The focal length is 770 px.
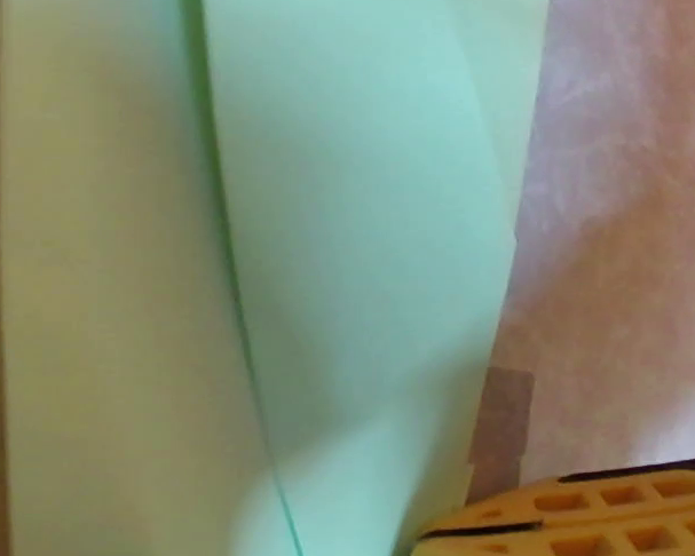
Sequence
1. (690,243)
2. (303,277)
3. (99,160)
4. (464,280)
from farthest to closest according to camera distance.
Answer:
(690,243) → (464,280) → (303,277) → (99,160)

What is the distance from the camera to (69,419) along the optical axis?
8.0cm

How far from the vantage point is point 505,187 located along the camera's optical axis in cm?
13.1

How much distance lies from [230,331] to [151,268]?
0.01 m

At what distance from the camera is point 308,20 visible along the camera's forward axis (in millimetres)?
94

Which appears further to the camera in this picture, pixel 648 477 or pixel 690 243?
pixel 690 243

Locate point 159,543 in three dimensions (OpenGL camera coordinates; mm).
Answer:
(-23, -34, -90)

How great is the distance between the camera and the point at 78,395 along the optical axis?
0.08 m

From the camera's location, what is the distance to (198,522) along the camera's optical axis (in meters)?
0.10

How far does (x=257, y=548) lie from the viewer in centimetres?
10.4

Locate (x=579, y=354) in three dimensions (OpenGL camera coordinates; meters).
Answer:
(0.051, -0.017, -0.163)

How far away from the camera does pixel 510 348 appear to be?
0.466 feet

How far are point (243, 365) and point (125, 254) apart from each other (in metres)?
0.02

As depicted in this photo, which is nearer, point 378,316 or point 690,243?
point 378,316

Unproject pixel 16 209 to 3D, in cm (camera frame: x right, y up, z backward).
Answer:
(-3.4, 0.6, -7.3)

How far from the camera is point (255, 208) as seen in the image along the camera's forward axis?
95 mm

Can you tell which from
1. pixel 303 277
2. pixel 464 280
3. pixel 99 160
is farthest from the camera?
pixel 464 280

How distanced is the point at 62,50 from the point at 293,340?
0.160 feet

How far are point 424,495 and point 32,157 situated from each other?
88 millimetres

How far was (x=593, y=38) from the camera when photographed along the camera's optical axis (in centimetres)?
14.7

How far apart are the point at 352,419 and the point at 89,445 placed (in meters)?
0.04

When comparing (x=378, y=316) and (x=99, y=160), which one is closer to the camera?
(x=99, y=160)
